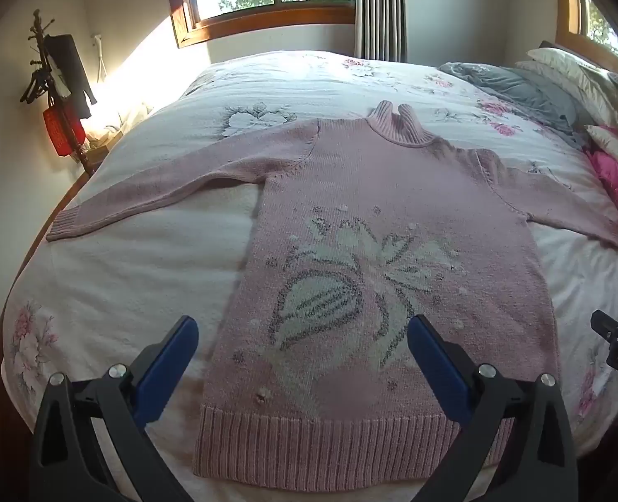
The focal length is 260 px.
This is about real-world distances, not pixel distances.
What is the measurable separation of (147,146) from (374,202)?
1.517ft

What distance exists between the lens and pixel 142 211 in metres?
0.31

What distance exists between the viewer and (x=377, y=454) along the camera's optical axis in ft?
0.53

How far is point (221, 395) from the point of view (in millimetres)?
181

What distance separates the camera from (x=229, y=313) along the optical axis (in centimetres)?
22.7

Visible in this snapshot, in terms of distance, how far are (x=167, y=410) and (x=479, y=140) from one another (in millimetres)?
710

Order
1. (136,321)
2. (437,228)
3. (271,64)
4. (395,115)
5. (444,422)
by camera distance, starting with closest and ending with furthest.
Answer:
(444,422)
(136,321)
(437,228)
(395,115)
(271,64)

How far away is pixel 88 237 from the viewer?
0.29 m

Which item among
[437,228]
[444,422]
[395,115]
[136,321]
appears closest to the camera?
[444,422]

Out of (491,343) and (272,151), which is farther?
(272,151)

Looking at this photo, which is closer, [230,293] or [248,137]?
[230,293]

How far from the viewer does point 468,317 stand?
24.5 cm

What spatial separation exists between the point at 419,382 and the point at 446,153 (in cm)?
41.6

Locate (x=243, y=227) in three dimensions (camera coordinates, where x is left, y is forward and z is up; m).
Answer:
(0.078, 0.295, 0.028)

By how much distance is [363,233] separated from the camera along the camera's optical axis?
29.8 centimetres

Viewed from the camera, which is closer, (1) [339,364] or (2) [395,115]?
(1) [339,364]

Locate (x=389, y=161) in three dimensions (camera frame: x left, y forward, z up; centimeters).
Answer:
(-13.9, 40.0, 15.2)

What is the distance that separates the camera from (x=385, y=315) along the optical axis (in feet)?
0.80

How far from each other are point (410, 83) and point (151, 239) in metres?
0.96

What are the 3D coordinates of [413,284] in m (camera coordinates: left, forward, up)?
(-0.120, 0.273, -0.039)

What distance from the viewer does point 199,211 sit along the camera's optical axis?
0.31m

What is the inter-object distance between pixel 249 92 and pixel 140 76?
1.94 metres

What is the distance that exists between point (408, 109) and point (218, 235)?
0.49 meters
